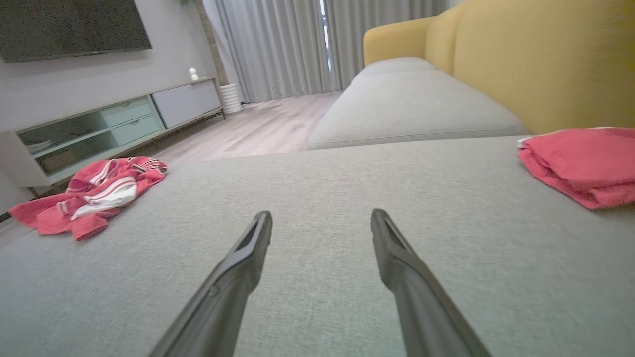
[request] What's the z-distance of the surface at (49, 314) from the camera, in m? Number only.
[reply] 0.233
[request] Check whether the surface at (223, 335) lies at a greater depth than the surface at (492, 67). True or false?
[reply] False
[request] which one closer to camera, the surface at (449, 119) or the surface at (210, 72)?
[reply] surface at (449, 119)
[request] In terms of distance from the camera, does the surface at (202, 63) exceed the surface at (549, 41)? True or false?
[reply] True
[request] Kindly provide the distance between the surface at (549, 41) and the surface at (223, 335). [m] Number only.
[reply] 0.786
[request] Distance from the surface at (210, 72) to the surface at (202, 63), in m? Number only.
[reply] 0.152
